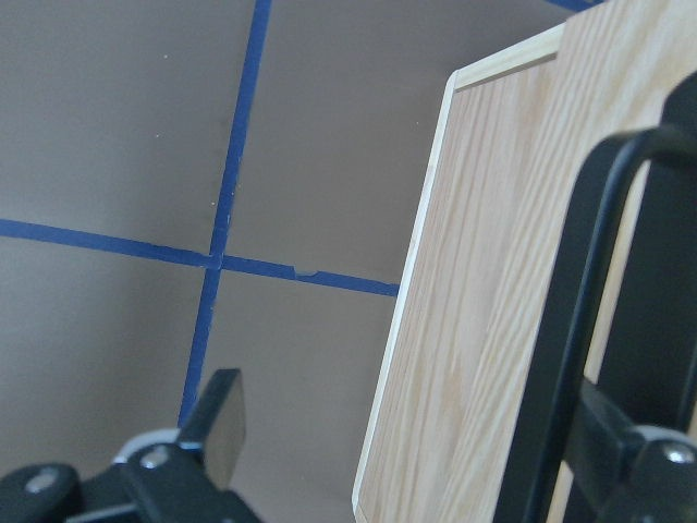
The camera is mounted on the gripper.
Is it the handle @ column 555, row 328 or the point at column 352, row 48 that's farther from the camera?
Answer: the point at column 352, row 48
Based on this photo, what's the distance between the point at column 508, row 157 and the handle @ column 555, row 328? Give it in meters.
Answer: 0.152 m
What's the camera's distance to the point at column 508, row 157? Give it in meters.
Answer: 0.257 m
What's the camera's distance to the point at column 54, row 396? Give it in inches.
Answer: 12.7 in
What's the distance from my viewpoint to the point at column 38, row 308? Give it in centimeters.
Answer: 31.1 cm
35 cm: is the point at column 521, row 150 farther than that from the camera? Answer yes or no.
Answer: no
